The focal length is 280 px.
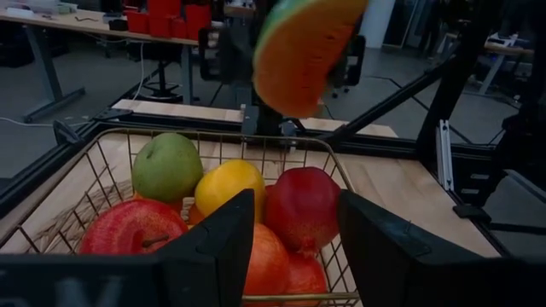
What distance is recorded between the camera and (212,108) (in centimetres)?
75.9

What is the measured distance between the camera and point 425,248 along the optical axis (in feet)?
0.204

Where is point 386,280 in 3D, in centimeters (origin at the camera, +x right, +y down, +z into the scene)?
(2.9, 3.2, 7.1)

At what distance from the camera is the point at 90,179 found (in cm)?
45.5

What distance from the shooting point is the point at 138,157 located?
296 millimetres

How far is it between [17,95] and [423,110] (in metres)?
4.423

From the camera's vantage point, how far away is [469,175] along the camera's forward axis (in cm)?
66.8

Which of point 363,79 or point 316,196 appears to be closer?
point 316,196

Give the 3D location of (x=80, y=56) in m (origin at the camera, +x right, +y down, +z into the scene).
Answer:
(-2.666, -1.367, 3.749)

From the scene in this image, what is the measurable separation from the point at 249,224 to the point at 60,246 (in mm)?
366

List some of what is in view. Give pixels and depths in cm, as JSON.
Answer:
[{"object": "green pear", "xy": [166, 165], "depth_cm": 28.4}, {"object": "lemon", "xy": [227, 188], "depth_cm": 27.5}]

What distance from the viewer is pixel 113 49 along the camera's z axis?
150.17 inches

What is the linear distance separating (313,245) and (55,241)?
32.4 cm

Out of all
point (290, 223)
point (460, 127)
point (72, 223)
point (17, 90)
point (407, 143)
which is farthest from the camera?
point (460, 127)

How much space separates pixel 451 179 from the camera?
1.869 feet

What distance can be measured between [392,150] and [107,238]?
1.981ft

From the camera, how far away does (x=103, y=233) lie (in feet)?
0.637
